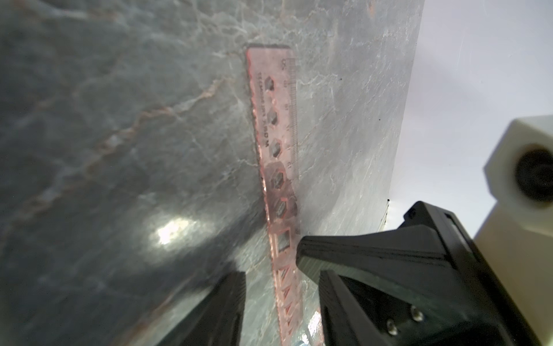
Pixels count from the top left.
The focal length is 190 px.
From the end effector fingertips to the thin ruler at 271,63 it is 9.5 cm.
